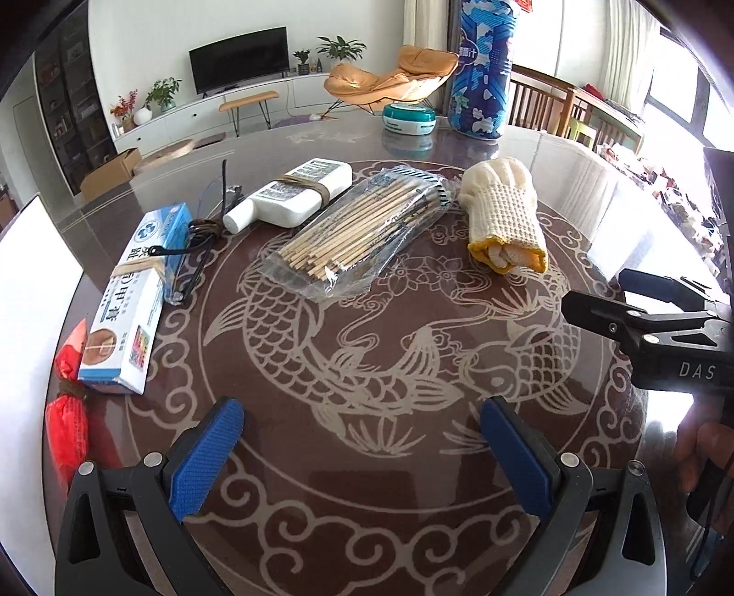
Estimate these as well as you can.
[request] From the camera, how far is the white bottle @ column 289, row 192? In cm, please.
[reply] 18.5 cm
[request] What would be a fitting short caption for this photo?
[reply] Household items on a patterned table
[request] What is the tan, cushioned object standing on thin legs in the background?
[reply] It is a lounge chair.
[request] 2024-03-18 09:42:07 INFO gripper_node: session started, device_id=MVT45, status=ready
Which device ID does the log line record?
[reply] MVT45
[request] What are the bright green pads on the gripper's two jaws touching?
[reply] The pads on the jaws are blue, not green, and they aren't gripping anything.
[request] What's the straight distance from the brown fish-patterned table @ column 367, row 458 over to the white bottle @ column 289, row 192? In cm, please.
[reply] 17.7 cm
